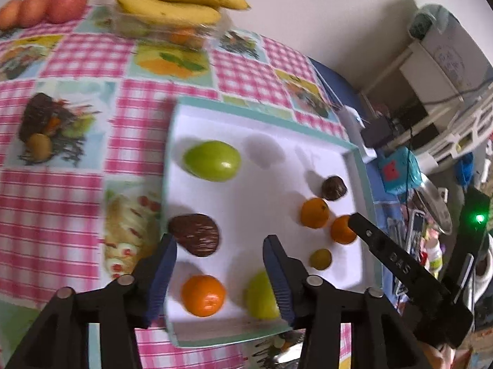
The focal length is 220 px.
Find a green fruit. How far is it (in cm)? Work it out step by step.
Pixel: (213, 160)
Edges: (185, 152), (239, 167)
Apparent span = √((239 - 185)² + (167 - 152)²) = 56 px
Real span ≈ 5.0 cm
Depth = focal length × real span / apparent span = 220 × 5.0 / 56 = 19.6 cm
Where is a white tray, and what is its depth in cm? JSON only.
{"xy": [287, 158], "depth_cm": 26.3}
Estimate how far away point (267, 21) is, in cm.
37.0
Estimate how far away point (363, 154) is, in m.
0.334
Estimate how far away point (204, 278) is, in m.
0.155
